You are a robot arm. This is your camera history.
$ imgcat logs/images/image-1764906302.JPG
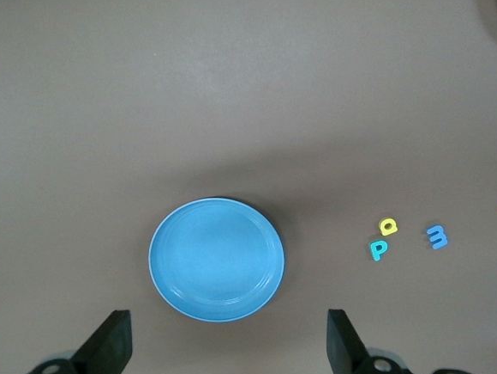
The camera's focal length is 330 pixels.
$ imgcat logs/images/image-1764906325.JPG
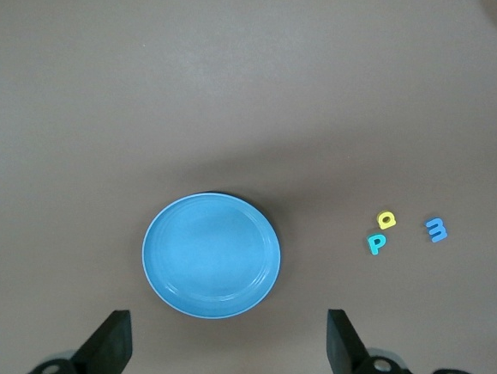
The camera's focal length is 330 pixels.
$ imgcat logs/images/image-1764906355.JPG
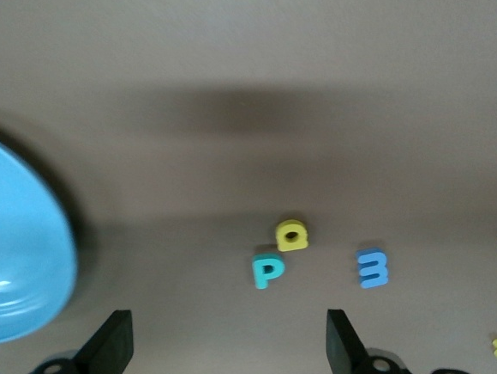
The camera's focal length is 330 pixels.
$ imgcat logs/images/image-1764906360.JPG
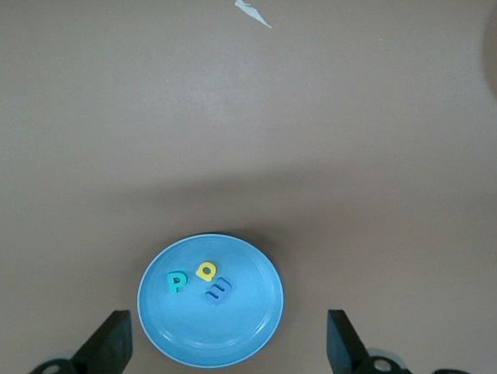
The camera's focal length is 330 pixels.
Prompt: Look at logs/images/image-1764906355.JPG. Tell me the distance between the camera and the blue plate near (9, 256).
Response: The blue plate near (9, 256) sits about 264 millimetres away.

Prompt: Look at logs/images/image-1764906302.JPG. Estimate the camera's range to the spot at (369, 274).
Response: The camera is 518 millimetres from the spot at (369, 274).

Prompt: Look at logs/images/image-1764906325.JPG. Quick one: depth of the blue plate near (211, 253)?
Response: I'd estimate 493 millimetres.

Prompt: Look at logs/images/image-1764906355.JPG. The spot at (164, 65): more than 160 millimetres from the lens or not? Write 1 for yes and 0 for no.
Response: 1

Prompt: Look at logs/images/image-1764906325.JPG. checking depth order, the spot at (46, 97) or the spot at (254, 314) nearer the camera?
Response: The spot at (46, 97), I think.

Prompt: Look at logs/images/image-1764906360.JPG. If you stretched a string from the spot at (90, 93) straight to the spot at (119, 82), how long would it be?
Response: Around 39 millimetres, point to point.

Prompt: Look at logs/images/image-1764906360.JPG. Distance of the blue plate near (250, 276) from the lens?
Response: 467 millimetres or so.

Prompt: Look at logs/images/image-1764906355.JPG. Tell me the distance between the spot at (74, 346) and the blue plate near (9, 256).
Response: It comes to 112 millimetres.

